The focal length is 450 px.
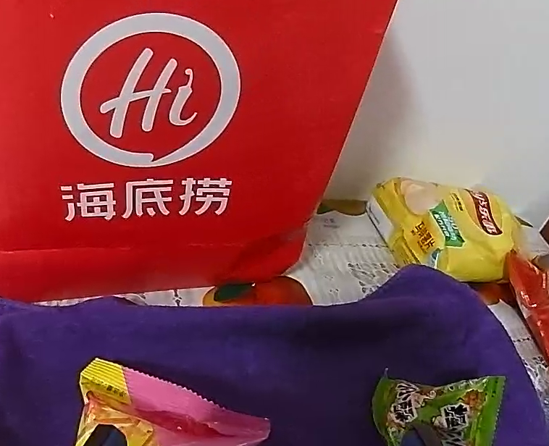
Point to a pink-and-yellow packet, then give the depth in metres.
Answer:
(170, 442), 0.164 metres

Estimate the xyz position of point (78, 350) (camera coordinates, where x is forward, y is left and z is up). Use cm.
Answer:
(22.8, 11.2, -6.9)

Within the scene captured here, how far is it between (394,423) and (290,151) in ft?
0.539

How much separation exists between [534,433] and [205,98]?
0.278m

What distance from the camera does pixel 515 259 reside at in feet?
1.196

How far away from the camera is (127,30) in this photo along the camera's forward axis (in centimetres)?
17.2

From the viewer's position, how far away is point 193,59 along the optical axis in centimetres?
19.0

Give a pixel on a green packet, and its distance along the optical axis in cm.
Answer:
[439,413], 22.0 cm

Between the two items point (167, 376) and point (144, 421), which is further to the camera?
point (167, 376)

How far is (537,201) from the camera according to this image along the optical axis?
54.8 cm

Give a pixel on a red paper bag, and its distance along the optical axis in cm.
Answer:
[156,101], 20.0 cm

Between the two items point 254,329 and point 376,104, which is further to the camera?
point 376,104

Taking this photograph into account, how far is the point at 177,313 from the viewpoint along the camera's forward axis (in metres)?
0.251

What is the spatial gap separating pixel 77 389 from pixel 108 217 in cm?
9.9

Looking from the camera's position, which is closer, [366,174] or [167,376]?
[167,376]

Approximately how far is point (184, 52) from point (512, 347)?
11.02 inches

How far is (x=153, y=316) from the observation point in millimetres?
246

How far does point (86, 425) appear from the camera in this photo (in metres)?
0.165

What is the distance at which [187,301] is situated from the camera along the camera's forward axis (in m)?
0.302

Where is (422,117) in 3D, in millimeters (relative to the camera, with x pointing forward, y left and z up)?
(403, -139, 105)
